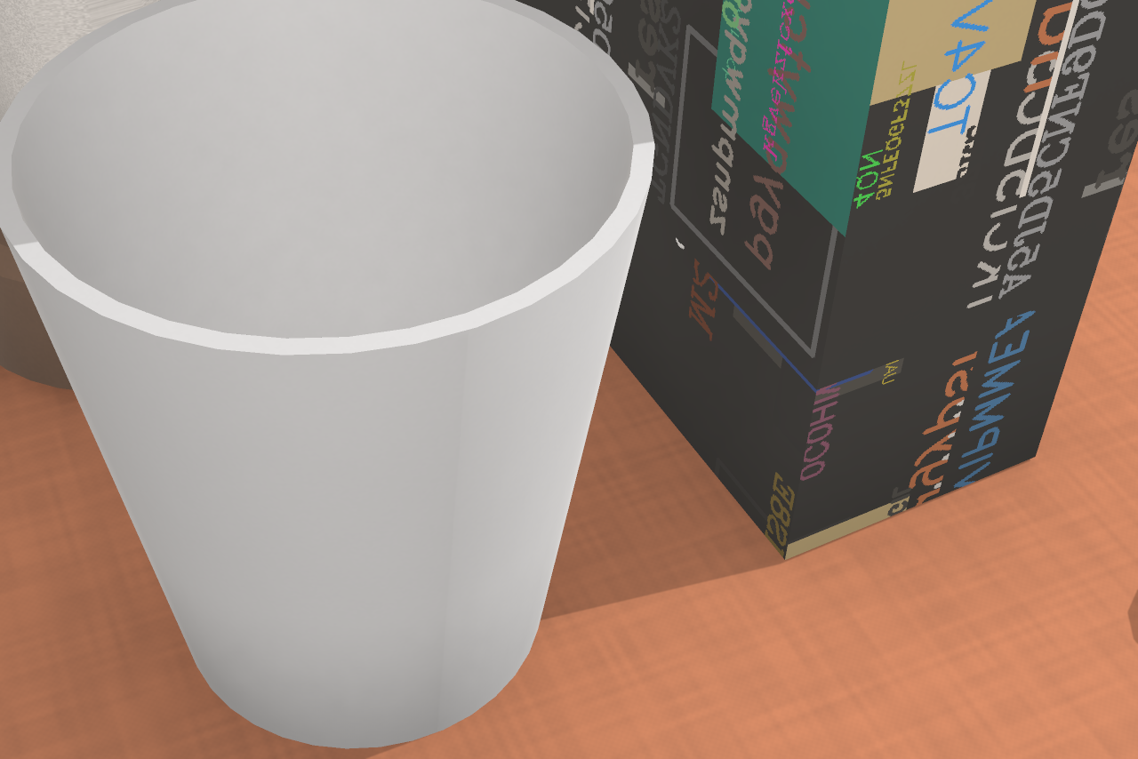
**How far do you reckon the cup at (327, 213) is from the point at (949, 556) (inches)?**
About 5.2 inches.

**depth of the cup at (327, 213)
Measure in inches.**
About 11.2 inches.

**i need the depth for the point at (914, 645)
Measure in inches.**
About 11.7 inches.

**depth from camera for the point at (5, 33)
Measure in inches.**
About 11.6 inches.

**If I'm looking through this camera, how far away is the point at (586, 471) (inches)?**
About 12.8 inches.

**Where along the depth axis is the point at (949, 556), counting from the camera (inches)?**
About 12.3 inches.

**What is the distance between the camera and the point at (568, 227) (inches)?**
About 10.4 inches.

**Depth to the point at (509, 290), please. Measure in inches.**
About 11.1 inches.

